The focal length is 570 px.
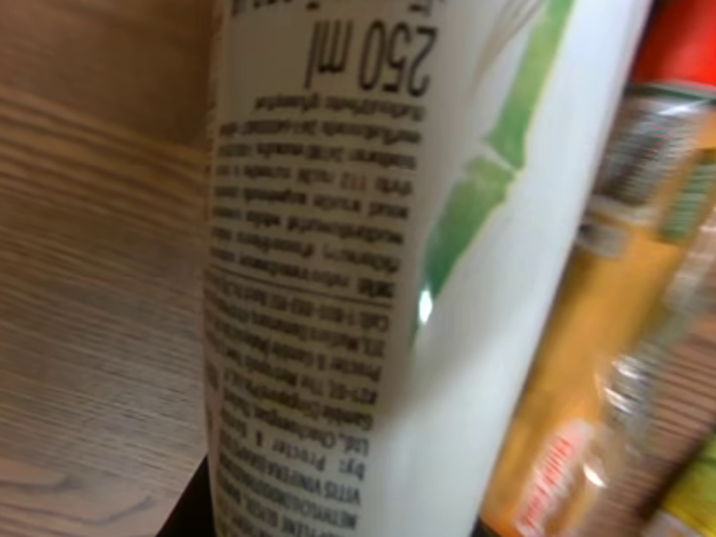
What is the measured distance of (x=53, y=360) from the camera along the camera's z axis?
9.45 inches

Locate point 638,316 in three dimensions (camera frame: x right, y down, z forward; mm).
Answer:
(98, 17, 209)

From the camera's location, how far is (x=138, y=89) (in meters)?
0.218

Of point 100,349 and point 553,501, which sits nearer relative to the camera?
point 553,501

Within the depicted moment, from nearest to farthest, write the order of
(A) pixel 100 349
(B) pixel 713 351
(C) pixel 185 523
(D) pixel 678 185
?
(C) pixel 185 523 → (D) pixel 678 185 → (A) pixel 100 349 → (B) pixel 713 351

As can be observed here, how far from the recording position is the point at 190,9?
0.701ft

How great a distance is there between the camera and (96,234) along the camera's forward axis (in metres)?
0.230

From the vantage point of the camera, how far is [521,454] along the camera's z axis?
8.97 inches

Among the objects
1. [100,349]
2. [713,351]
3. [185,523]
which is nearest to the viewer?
[185,523]

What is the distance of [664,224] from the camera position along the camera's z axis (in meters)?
0.203

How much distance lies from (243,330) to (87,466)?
9.51 inches

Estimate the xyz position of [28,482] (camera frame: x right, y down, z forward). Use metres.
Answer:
(-0.154, 0.100, 0.252)

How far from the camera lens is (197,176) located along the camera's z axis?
0.753ft

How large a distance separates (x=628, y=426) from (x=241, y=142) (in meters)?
0.206

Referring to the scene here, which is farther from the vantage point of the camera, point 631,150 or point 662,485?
point 662,485

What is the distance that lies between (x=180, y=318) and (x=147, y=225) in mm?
43

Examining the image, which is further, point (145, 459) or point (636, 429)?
point (145, 459)

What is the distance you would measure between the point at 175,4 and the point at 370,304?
0.666 ft

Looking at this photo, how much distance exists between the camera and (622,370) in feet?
0.697

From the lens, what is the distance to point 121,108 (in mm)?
219

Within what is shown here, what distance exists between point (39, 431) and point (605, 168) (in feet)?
0.859

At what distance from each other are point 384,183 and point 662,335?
193 mm

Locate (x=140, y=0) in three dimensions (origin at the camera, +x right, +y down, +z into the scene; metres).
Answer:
(-0.085, -0.104, 0.211)
